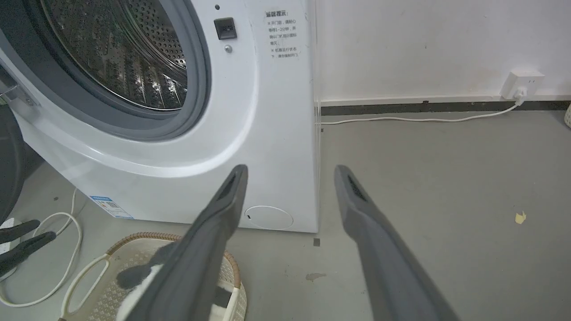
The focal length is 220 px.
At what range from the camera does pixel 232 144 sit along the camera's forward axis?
0.389m

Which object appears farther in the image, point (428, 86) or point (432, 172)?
point (428, 86)

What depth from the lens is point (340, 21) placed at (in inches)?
26.98

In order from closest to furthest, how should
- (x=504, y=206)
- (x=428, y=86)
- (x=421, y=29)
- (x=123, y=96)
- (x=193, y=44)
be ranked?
(x=193, y=44) → (x=123, y=96) → (x=504, y=206) → (x=421, y=29) → (x=428, y=86)

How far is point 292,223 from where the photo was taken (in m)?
0.531

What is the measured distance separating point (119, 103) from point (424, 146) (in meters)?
0.869

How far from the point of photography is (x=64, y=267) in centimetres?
60.4

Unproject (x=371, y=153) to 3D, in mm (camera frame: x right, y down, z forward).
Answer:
(291, -75, 740)

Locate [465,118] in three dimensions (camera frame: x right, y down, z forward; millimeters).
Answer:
(653, -206, 780)

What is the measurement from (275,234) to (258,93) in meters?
0.411

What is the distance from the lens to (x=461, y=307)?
1.438 feet

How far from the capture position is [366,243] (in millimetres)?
81

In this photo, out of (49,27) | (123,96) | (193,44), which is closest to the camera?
(193,44)

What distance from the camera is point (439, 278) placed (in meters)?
0.484

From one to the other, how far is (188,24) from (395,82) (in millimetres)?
750

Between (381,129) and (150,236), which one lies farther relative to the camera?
(381,129)

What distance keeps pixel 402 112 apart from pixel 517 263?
1.907 ft

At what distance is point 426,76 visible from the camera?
0.759 meters

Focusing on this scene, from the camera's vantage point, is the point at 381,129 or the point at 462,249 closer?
the point at 462,249

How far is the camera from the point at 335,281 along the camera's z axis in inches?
20.08

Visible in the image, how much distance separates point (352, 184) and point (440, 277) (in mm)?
547

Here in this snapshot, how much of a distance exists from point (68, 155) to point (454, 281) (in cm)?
89.9

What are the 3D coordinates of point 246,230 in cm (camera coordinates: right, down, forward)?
(-11.2, 15.6, 61.8)
